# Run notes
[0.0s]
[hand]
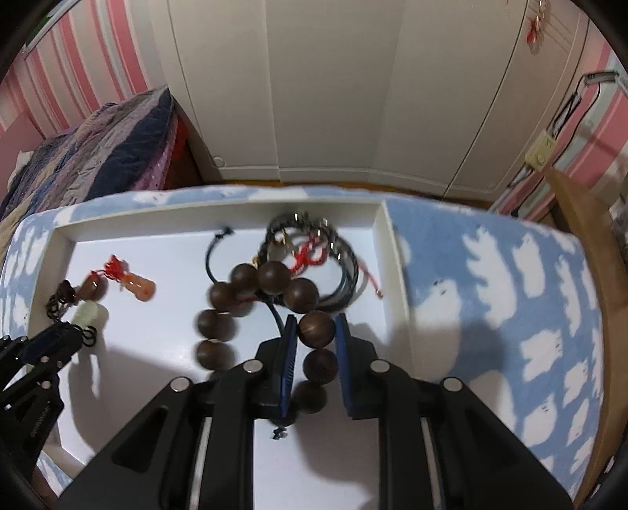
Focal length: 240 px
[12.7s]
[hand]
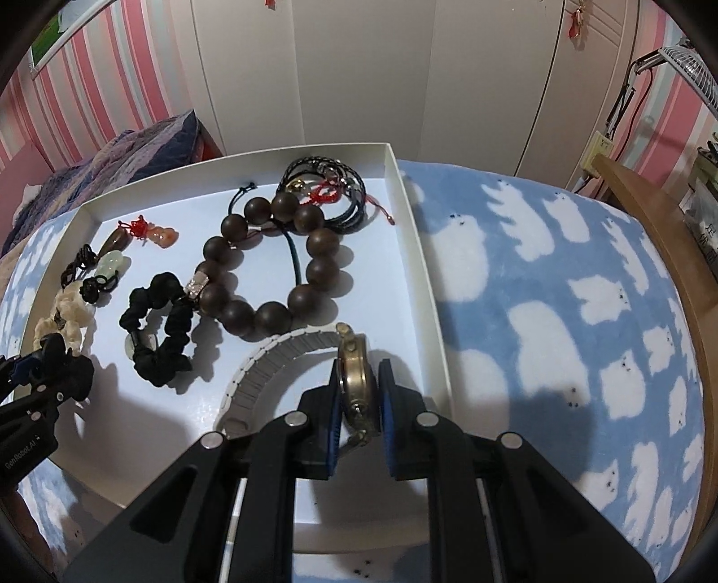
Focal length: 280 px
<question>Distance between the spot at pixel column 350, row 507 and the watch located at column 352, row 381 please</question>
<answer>7.0 cm</answer>
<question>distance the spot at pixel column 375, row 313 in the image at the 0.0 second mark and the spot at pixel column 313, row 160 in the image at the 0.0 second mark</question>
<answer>93.6 cm</answer>
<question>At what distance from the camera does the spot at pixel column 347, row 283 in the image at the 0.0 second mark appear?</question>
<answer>16.0 cm</answer>
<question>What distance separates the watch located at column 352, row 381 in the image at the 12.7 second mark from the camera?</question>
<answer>9.4 cm</answer>
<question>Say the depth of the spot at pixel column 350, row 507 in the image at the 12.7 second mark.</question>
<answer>10.1 cm</answer>
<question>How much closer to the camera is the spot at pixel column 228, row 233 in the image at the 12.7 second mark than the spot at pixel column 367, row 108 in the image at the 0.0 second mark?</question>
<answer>57.1 cm</answer>
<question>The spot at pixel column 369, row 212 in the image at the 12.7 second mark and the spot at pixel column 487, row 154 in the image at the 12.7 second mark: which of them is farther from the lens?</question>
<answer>the spot at pixel column 487, row 154 in the image at the 12.7 second mark</answer>
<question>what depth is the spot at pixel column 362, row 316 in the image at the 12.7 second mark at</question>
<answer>15.3 cm</answer>
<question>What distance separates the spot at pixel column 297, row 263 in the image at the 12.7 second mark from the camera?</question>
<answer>16.9 cm</answer>
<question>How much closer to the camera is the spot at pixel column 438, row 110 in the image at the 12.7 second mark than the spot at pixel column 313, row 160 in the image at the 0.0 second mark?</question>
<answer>23.3 cm</answer>
